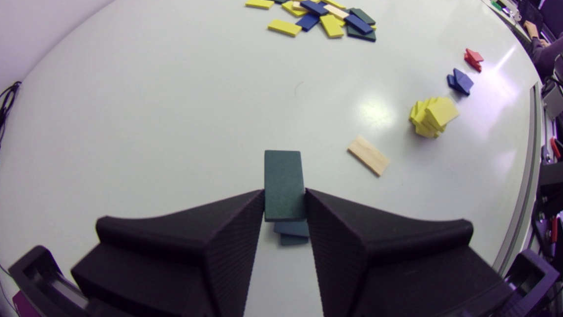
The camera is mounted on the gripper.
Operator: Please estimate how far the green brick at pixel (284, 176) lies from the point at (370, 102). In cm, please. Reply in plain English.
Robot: Straight line: 14.9 cm.
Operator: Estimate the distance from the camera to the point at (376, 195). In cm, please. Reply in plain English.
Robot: Somewhere near 18.6 cm.
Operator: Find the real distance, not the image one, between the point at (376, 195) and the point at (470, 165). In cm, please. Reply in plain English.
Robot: 14.1 cm
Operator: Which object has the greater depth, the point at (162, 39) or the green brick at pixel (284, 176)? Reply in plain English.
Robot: The point at (162, 39) is deeper.
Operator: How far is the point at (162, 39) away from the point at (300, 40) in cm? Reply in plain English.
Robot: Looks like 20.5 cm.
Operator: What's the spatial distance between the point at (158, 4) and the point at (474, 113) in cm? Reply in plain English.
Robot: It comes to 57.4 cm.
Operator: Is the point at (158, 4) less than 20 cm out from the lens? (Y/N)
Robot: N
